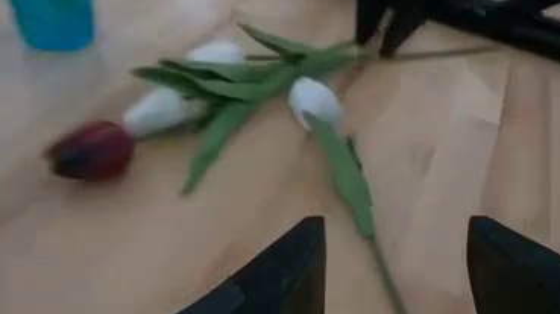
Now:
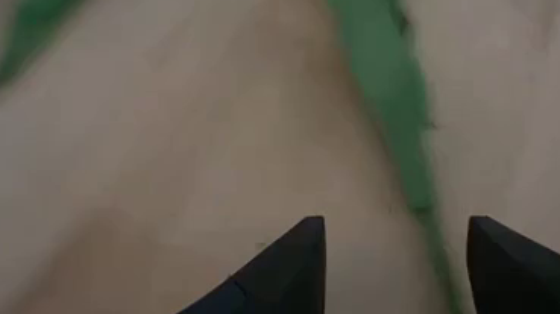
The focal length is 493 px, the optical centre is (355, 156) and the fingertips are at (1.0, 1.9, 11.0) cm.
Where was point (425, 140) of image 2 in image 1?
[370, 210]
